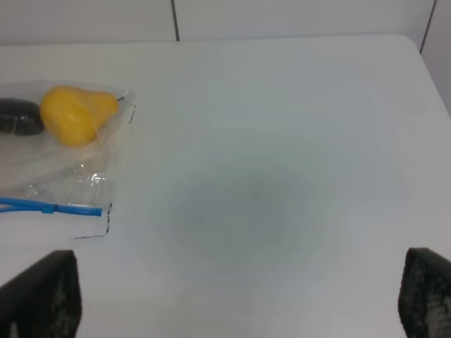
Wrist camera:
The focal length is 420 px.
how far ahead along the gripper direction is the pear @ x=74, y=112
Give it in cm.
about 39.1 cm
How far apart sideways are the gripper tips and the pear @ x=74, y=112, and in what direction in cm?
left 17.9 cm
